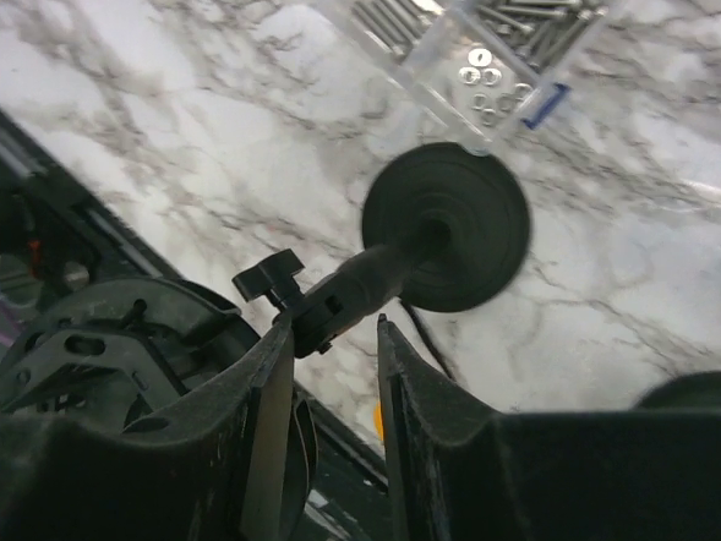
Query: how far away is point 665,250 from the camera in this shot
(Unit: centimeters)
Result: 27.2
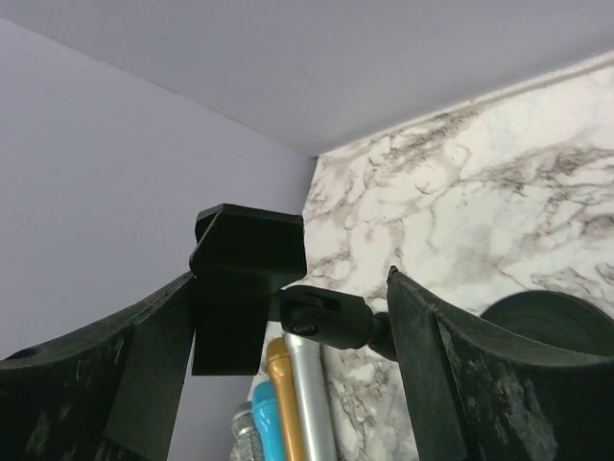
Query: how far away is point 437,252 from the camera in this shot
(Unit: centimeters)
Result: 35.9
